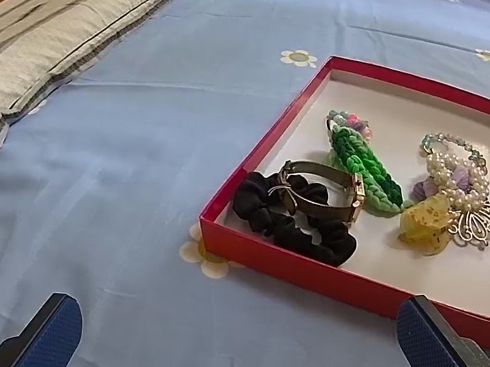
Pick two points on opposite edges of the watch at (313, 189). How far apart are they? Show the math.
Physical span ≈ 6.0 cm
Edge pixels: (277, 182), (365, 200)
Apparent span = √((365 − 277)² + (200 − 182)²) = 90 px
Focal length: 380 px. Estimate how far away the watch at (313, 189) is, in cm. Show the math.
Distance from the camera = focal length × physical span / apparent span = 380 × 6.0 / 90 = 25.3 cm
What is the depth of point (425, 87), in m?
0.372
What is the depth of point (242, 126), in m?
0.344
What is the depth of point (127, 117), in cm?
36.6
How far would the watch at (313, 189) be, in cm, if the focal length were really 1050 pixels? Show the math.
Distance from the camera = focal length × physical span / apparent span = 1050 × 6.0 / 90 = 70.0 cm
